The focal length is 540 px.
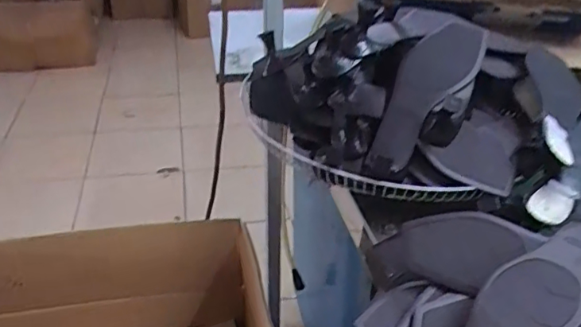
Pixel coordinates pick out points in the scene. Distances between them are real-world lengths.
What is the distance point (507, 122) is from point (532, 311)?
320 mm

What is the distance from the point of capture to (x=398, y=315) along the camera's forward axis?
0.495 metres

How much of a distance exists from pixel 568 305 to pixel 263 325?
0.628 meters

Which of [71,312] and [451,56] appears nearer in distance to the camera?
[451,56]

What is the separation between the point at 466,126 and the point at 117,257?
556 millimetres

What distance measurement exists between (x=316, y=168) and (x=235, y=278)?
36.4cm

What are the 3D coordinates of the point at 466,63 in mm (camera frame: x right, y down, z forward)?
(200, -114, 622)

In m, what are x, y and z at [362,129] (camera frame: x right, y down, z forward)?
(0.083, -0.039, 0.619)

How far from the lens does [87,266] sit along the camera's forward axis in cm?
84.1

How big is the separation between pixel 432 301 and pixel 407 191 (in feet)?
0.435

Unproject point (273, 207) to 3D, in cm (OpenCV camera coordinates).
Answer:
(-3.5, 8.7, 106.2)

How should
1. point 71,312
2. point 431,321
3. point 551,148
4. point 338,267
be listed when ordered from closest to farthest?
1. point 431,321
2. point 551,148
3. point 71,312
4. point 338,267

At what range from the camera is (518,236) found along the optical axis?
0.499m

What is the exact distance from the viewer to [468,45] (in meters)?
0.629

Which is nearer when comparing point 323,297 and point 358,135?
point 358,135

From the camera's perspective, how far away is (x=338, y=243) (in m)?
1.326

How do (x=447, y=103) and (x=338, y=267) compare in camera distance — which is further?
(x=338, y=267)

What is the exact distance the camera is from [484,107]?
687mm

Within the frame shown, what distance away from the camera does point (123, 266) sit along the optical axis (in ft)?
2.788

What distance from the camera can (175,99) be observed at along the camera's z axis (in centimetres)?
230.6

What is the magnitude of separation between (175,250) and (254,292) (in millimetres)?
162

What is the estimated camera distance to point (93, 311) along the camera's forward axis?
2.870 feet

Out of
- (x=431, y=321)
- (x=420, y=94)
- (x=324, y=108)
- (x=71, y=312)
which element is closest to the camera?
(x=431, y=321)
